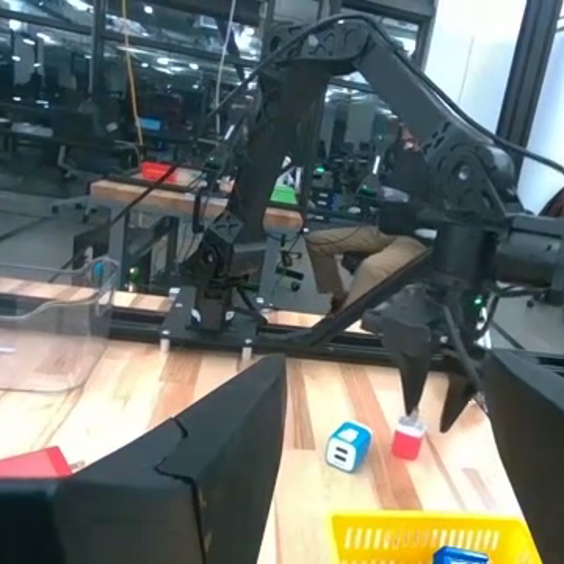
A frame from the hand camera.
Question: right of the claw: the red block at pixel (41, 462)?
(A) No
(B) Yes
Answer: (A)

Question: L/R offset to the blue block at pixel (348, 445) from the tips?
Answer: 0.9 cm left.

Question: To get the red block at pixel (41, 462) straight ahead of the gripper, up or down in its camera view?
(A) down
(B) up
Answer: (A)

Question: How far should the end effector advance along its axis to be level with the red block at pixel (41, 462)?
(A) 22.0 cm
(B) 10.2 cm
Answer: (A)

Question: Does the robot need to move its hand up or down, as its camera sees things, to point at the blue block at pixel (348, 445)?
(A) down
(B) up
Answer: (A)

